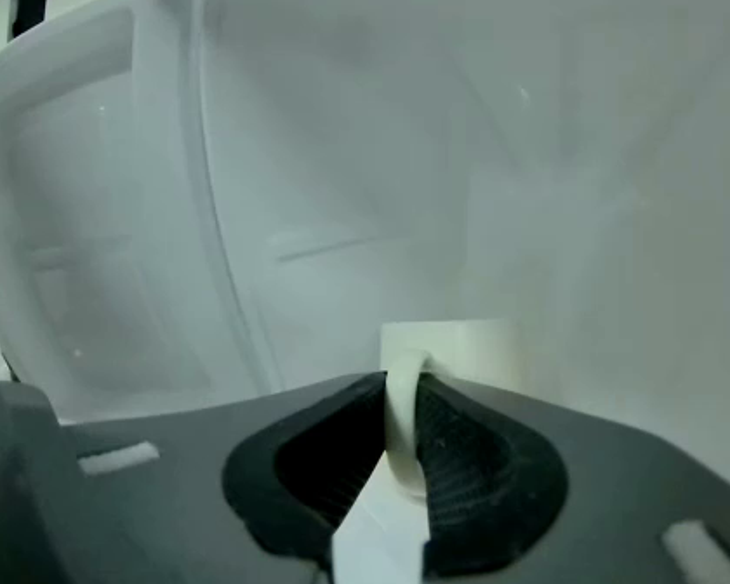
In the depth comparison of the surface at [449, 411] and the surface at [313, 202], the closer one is the surface at [449, 411].
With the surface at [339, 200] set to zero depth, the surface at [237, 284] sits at twenty-two millimetres.
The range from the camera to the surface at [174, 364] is one hundred eighty-five millimetres.
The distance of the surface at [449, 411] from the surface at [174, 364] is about two hundred one millimetres.
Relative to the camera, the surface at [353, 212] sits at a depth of one hundred forty-one millimetres.
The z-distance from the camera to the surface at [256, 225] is one hundred forty-four millimetres.
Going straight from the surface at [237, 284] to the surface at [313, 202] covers seventy-one millimetres.
